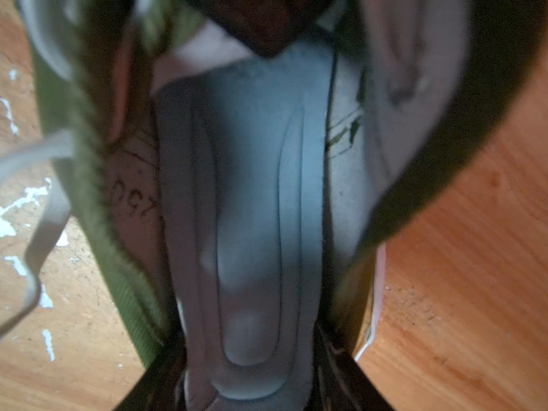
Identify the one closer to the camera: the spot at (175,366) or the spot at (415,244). Closer: the spot at (175,366)
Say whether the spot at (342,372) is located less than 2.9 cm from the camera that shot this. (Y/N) N
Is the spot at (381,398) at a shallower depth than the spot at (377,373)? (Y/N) Y
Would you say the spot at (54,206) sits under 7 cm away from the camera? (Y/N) N
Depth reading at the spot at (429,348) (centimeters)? It's roughly 18.6 cm from the lens.
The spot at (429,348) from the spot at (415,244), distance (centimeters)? Roughly 8.4 cm.
